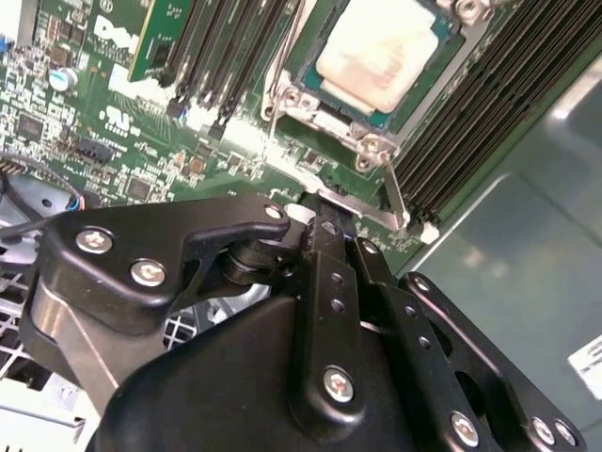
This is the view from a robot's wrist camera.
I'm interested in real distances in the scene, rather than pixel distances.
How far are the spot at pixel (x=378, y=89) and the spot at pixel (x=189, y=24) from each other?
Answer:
0.087 metres.
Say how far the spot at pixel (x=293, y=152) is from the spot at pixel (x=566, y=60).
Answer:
0.134 metres.
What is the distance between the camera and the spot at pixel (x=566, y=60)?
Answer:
0.170 metres.
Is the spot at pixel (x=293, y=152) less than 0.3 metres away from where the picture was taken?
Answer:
Yes.
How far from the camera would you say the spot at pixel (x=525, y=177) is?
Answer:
0.182 metres.
